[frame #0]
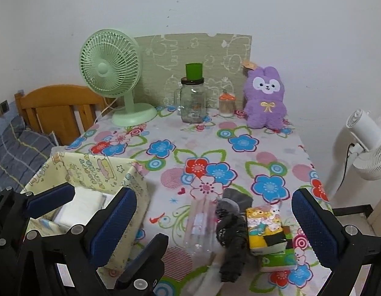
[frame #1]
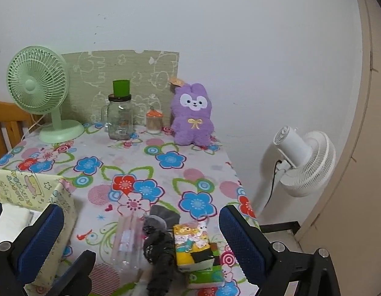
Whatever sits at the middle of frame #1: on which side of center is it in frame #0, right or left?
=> right
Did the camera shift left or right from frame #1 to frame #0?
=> left
